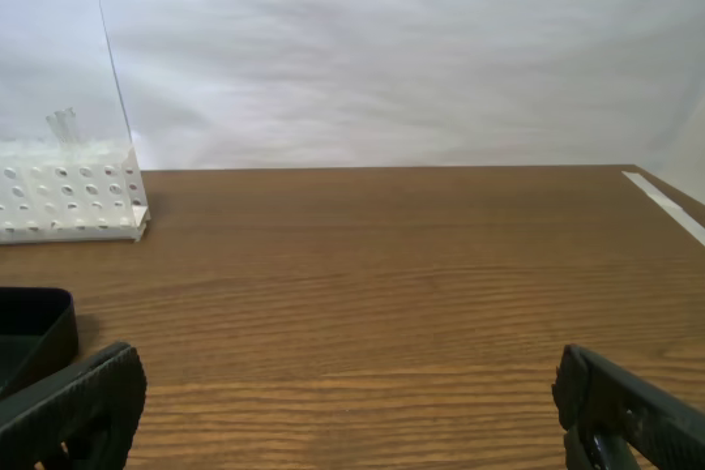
Estimate the left/right move needed to align the gripper with the black tray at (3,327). Answer in inches. Digits only. Positive means right.
-10.5
Compute the distance along the gripper's forward axis from the finger tips to the black tray. Answer in inches. Digits only.
6.9
